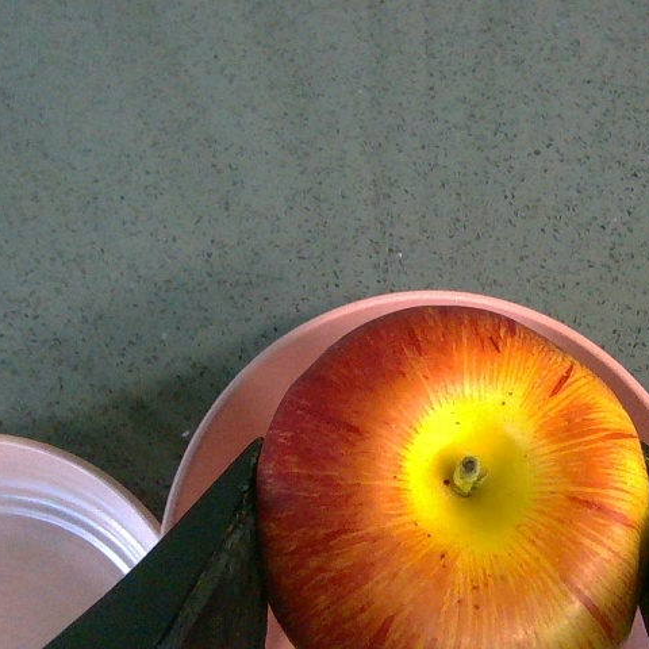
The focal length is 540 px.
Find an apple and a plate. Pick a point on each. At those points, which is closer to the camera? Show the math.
Apple: pixel (453, 487), depth ≈ 7.8 cm
Plate: pixel (215, 436), depth ≈ 13.6 cm
Depths: 7.8 < 13.6
Answer: apple
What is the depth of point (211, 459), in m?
0.13
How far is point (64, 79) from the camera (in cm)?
28.9
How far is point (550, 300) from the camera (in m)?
0.22
